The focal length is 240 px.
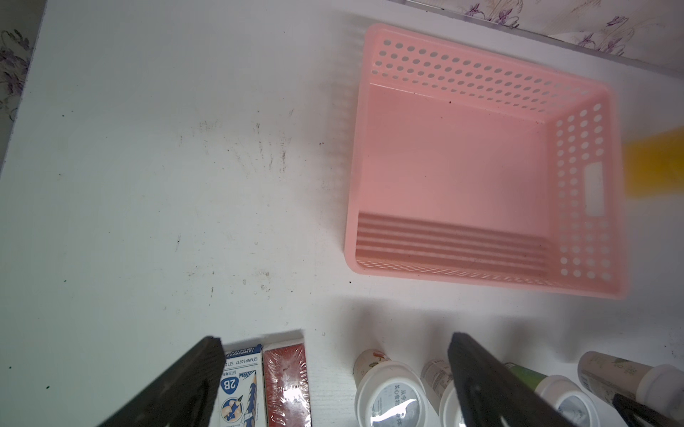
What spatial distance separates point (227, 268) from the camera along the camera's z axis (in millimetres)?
285

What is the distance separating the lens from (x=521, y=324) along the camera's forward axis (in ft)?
1.104

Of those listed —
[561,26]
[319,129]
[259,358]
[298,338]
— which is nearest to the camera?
[259,358]

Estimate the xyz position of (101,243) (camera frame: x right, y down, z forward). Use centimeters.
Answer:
(-26.4, 3.4, 26.8)

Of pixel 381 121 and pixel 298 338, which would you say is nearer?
pixel 298 338

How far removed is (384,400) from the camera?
8.99 inches

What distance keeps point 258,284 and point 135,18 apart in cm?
35.0

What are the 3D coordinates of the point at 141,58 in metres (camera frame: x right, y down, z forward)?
(-0.244, -0.177, 0.298)

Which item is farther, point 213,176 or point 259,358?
point 213,176

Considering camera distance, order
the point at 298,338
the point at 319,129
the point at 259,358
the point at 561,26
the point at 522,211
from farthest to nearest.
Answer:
the point at 561,26 > the point at 522,211 > the point at 319,129 > the point at 298,338 > the point at 259,358

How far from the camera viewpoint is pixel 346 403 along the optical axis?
28.9 cm

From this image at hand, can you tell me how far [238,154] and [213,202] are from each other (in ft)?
0.210

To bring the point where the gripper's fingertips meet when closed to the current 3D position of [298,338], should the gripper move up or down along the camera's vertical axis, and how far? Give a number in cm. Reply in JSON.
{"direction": "down", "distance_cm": 9.4}

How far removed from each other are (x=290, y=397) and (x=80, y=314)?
0.791ft

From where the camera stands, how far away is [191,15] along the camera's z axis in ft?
1.030

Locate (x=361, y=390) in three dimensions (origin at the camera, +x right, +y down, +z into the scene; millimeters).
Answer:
(23, 162, 230)

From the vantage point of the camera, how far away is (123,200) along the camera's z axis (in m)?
0.276

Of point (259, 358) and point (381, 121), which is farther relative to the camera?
point (381, 121)

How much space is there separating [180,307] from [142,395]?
24.9 centimetres

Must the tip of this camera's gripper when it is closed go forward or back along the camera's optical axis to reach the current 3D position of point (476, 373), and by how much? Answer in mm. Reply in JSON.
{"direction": "back", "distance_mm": 17}

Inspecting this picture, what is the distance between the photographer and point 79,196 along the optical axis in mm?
270

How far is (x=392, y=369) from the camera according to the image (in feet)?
0.765

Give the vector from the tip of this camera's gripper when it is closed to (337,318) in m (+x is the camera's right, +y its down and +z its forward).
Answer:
(0.000, 0.075, 0.204)

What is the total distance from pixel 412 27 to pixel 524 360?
48.2cm

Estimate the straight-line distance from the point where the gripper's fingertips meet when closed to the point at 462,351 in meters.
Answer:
0.046

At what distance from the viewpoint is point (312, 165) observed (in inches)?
12.47

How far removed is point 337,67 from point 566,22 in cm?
39.3
